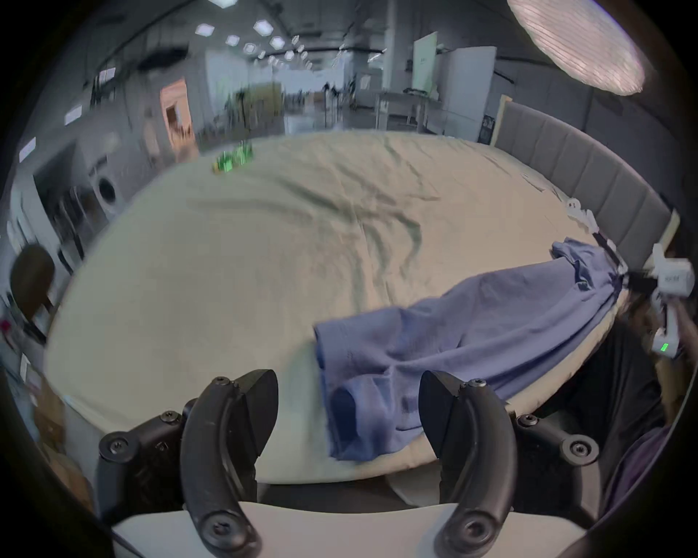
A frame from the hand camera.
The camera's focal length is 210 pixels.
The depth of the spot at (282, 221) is 31 cm.
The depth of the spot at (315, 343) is 19 cm.
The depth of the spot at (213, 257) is 26 cm.
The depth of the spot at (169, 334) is 18 cm.
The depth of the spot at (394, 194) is 37 cm.
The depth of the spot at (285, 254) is 26 cm.
